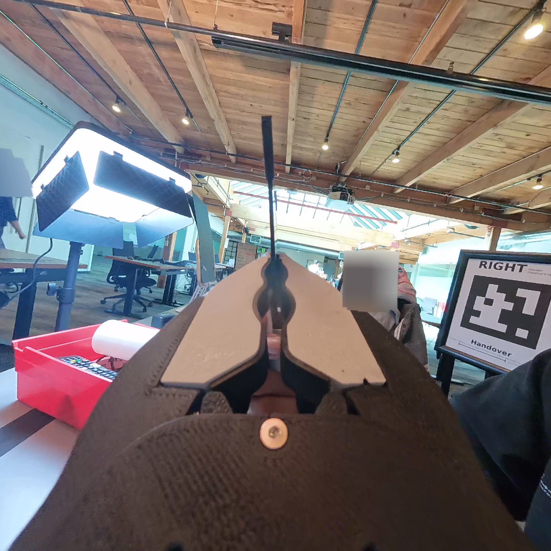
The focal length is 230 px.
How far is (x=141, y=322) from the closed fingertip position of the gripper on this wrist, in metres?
0.920

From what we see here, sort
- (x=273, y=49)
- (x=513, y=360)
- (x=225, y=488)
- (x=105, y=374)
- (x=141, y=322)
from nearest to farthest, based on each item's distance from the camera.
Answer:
1. (x=225, y=488)
2. (x=105, y=374)
3. (x=513, y=360)
4. (x=141, y=322)
5. (x=273, y=49)

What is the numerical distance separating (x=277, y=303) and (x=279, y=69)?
3.720 metres

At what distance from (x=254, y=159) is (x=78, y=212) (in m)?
4.755

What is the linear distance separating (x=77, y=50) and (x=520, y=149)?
649.9 cm

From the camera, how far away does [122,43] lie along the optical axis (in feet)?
9.658

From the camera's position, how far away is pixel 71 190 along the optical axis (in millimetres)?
390

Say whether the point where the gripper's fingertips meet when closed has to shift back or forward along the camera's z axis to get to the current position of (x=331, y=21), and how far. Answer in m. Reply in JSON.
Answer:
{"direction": "forward", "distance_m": 2.061}

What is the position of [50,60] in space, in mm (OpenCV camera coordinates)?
(-3332, -3183, 3430)

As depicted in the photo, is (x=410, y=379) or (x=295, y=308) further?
(x=295, y=308)

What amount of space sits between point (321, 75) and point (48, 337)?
3673 mm

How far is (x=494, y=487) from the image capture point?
11.17 inches

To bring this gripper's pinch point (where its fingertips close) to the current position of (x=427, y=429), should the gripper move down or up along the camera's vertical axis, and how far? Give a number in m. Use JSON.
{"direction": "down", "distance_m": 0.045}

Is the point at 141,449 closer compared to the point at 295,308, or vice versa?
the point at 141,449

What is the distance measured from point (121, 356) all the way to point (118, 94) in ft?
17.583

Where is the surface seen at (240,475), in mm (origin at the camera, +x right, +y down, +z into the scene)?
(-7, 38, 44)

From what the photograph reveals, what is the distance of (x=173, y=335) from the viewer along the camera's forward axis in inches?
3.04

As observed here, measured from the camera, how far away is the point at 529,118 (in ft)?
9.389

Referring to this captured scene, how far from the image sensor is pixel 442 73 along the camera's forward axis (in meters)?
2.086

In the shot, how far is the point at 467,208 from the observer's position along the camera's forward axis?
494.3cm

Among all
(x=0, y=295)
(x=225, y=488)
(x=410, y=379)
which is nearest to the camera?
(x=225, y=488)

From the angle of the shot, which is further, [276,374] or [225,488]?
[276,374]

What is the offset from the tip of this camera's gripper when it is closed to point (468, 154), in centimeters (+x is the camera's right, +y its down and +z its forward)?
(314.9, -196.1, 362.2)

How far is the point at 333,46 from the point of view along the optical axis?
7.986ft

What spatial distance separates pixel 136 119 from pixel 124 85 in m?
1.423

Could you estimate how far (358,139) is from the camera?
154.96 inches

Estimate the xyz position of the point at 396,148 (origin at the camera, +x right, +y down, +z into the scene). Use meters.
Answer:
(2.089, -2.193, 4.002)
